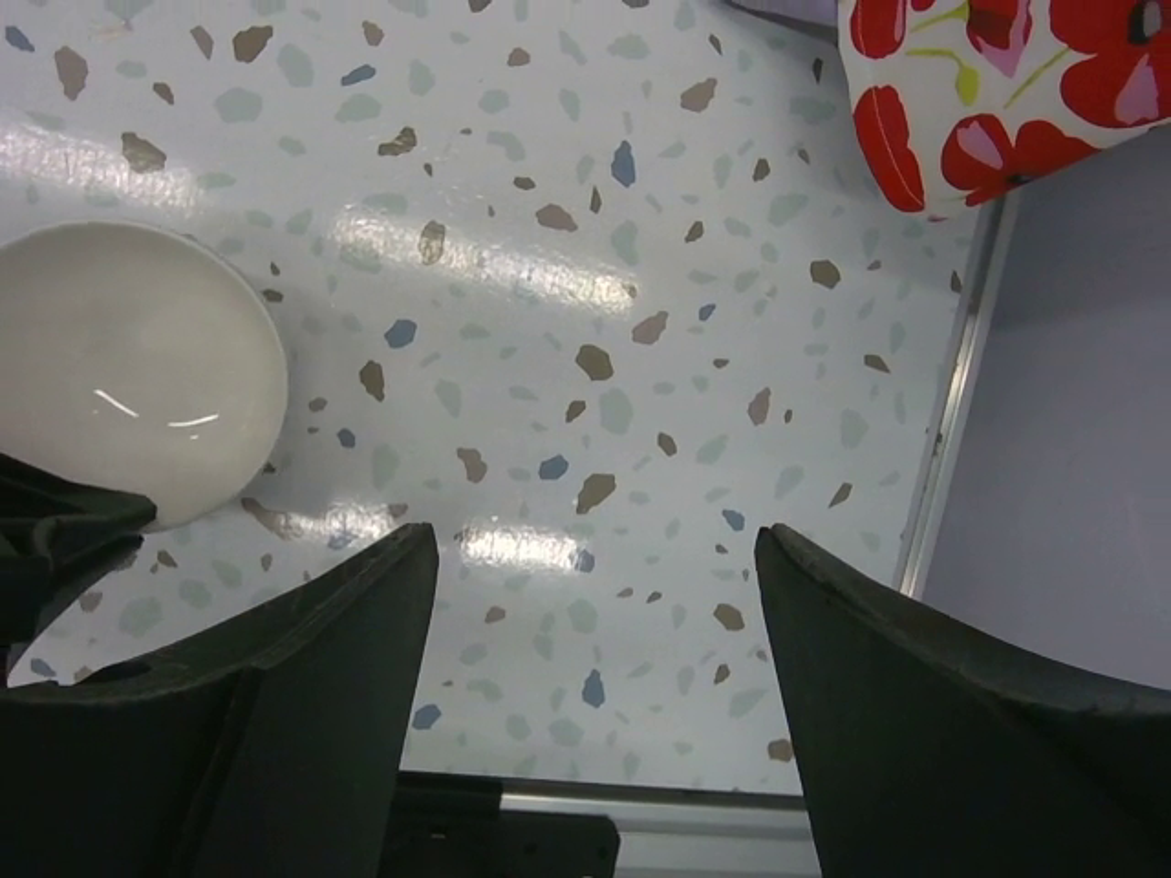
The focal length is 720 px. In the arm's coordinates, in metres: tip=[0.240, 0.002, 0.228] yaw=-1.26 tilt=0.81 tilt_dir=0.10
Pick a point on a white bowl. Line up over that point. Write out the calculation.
White bowl: pixel (143, 375)
Spot straight below the gripper: (505, 448)
Offset right in the image ≈ -0.158 m
Offset up in the image ≈ 0.037 m
Image right, in the arm's axes = (cos(yaw), sin(yaw)) = (cos(-1.26), sin(-1.26)) = (0.306, -0.952)
Image up, in the arm's axes = (-sin(yaw), cos(yaw)) = (0.952, 0.306)
Move = offset right × image right + offset up × image up = -0.158 × (0.306, -0.952) + 0.037 × (0.952, 0.306) = (-0.013, 0.162) m
Target = tip + move = (0.240, 0.002) + (-0.013, 0.162) = (0.227, 0.164) m
Length of the move = √((-0.013)² + 0.162²) = 0.163 m
Already lined up (within 0.02 m)? 0.163 ≥ 0.02, so no
